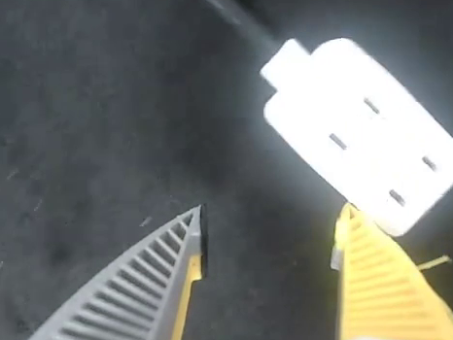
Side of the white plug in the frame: right.
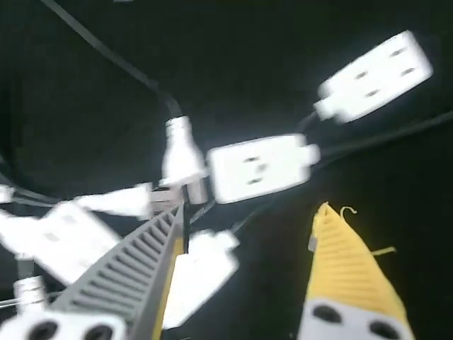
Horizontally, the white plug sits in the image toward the right.
